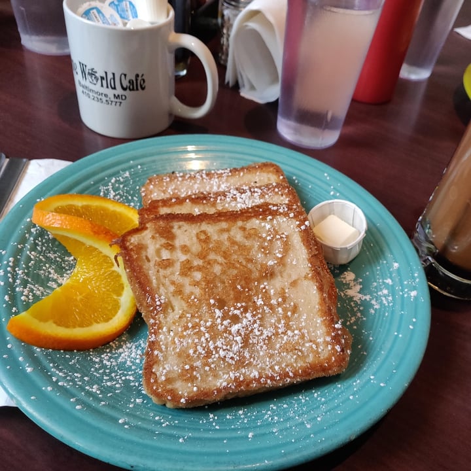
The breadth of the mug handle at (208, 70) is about 36 millimeters.
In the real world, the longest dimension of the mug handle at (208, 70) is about 58 millimeters.
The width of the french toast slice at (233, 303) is 113 millimeters.
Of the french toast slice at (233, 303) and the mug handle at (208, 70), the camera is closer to the french toast slice.
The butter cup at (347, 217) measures 41 millimeters across.
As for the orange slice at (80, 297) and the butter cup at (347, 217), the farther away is the butter cup.
